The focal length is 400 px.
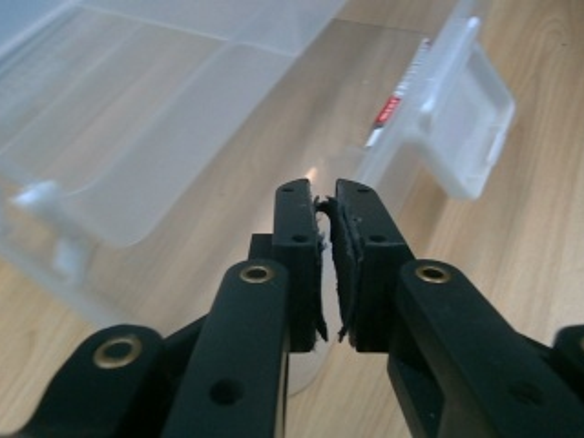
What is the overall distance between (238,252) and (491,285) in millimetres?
149

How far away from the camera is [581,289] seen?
8.09 inches

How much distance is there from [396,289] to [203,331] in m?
0.037

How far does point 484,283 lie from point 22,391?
272mm

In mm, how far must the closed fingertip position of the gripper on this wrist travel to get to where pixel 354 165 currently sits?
171

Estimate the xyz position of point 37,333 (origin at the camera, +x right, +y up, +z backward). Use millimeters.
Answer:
(-162, -73, -251)

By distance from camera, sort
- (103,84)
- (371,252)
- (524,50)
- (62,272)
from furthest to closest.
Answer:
(103,84) → (524,50) → (62,272) → (371,252)

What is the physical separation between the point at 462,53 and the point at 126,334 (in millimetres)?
179

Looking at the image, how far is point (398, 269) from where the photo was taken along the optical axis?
0.273 ft

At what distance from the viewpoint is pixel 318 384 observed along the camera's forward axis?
0.667 feet

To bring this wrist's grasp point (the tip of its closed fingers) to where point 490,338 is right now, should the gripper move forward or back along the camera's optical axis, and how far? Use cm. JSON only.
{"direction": "back", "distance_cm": 5.4}

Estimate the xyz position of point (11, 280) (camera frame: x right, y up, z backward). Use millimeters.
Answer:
(-197, -43, -277)

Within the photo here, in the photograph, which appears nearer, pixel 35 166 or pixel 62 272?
pixel 62 272

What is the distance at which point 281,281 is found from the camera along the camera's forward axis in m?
0.074

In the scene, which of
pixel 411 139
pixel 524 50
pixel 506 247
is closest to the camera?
pixel 411 139

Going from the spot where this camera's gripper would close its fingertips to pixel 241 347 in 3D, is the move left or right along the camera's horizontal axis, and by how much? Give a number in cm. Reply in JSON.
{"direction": "left", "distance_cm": 1.8}

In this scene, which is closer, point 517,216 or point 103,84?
point 517,216

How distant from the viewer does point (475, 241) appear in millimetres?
229

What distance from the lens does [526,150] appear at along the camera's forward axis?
25.5 centimetres

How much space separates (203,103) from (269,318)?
0.799ft

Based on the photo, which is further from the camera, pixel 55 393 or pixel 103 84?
pixel 103 84

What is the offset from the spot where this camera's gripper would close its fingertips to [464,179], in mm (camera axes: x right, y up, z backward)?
(71, 21, -75)

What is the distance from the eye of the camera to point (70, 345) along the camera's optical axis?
0.792 feet

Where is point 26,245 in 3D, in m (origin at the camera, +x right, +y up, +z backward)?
(-0.196, -0.020, -0.291)

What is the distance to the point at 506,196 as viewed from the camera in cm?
24.1

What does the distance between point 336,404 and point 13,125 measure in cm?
34.5

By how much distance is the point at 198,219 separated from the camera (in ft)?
0.895
